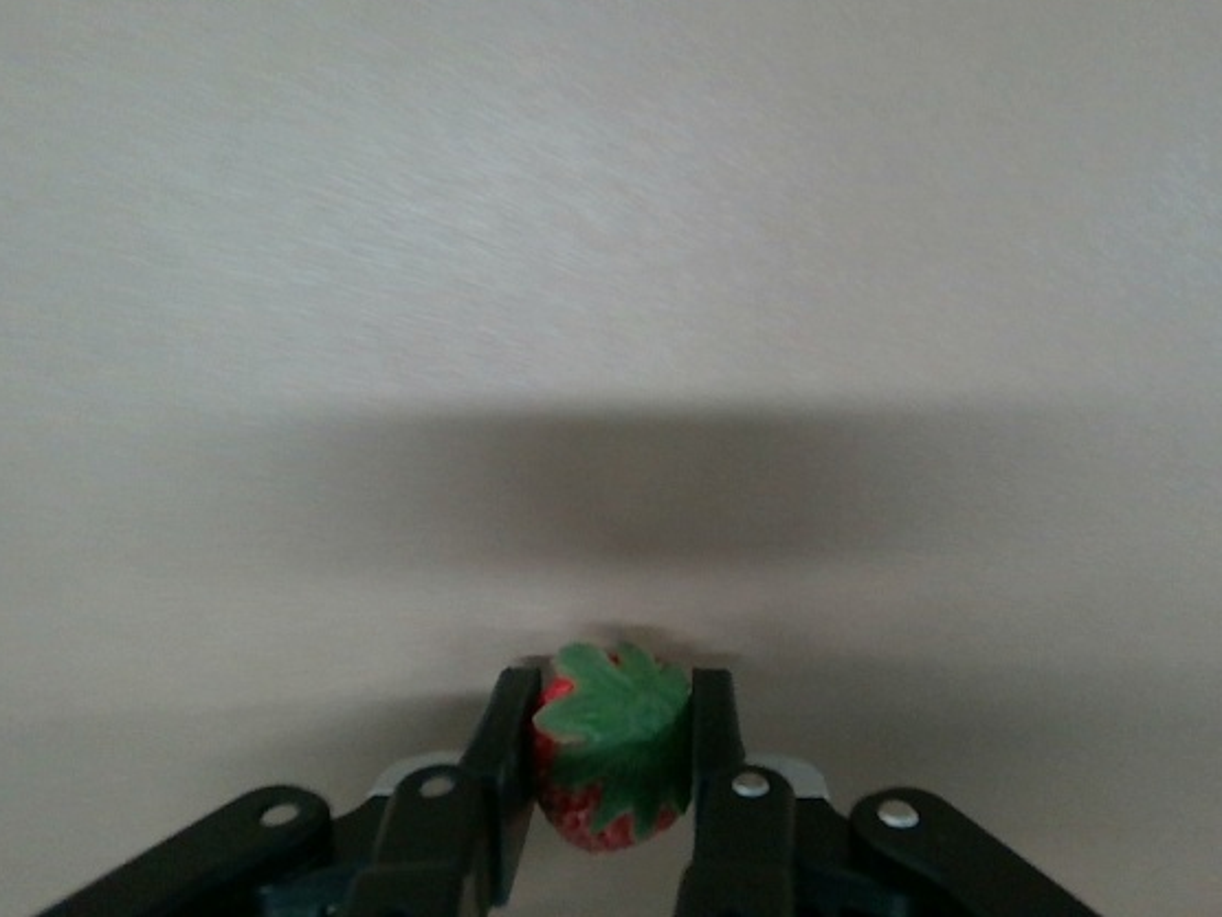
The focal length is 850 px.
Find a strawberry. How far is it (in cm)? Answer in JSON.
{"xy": [612, 713], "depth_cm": 13.7}
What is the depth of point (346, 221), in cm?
15.4
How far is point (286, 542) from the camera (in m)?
0.16
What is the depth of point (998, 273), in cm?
16.4
